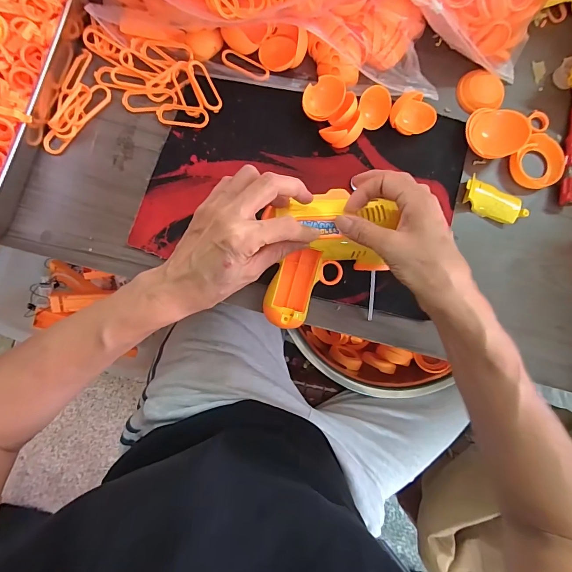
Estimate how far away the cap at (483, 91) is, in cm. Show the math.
Endpoints: (455, 91), (505, 91)
Actual size: about 5.6 cm
Size in pixels = 505 - 455 = 50 px
Focal length: about 340 px
Distance from the camera = focal length * actual size / size in pixels = 340 * 5.6 / 50 = 38.1 cm
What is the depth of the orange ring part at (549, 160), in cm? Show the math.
Endpoints: (508, 161), (566, 161)
Actual size: about 6.5 cm
Size in pixels = 566 - 508 = 58 px
Distance from the camera = focal length * actual size / size in pixels = 340 * 6.5 / 58 = 38.1 cm
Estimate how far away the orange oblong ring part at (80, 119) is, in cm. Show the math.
Endpoints: (105, 87), (44, 151)
Actual size: about 9.1 cm
Size in pixels = sqrt((105 - 44)^2 + (151 - 87)^2) = 88 px
Distance from the camera = focal length * actual size / size in pixels = 340 * 9.1 / 88 = 35.2 cm
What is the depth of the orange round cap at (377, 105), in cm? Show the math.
Endpoints: (374, 85), (374, 130)
Actual size: about 4.9 cm
Size in pixels = 130 - 85 = 45 px
Distance from the camera = focal length * actual size / size in pixels = 340 * 4.9 / 45 = 37.0 cm
